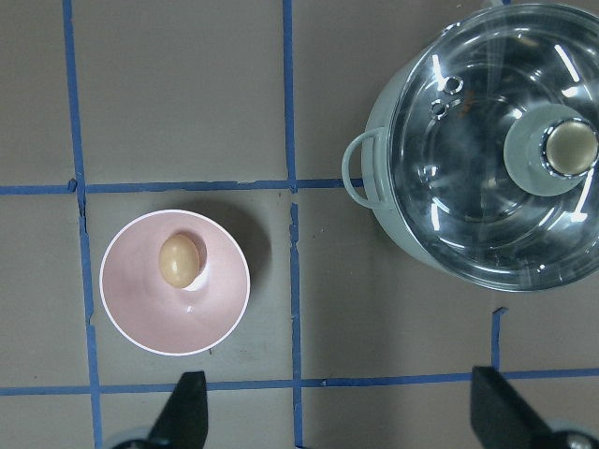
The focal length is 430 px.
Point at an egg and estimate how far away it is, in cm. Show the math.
Location: (178, 261)
Edge pixels: (179, 234), (179, 288)
Size in the image = 288 - 234 = 54 px
Actual size ≈ 5.8 cm
Depth = focal length × actual size / size in the image = 430 × 5.8 / 54 = 46.2 cm
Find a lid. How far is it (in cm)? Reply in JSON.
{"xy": [468, 188], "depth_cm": 45.6}
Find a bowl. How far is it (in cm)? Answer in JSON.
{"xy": [187, 323], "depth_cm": 47.4}
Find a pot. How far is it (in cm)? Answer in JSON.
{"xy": [373, 151], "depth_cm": 37.6}
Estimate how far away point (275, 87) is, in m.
0.48
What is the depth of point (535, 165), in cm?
32.7
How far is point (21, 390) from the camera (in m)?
0.51
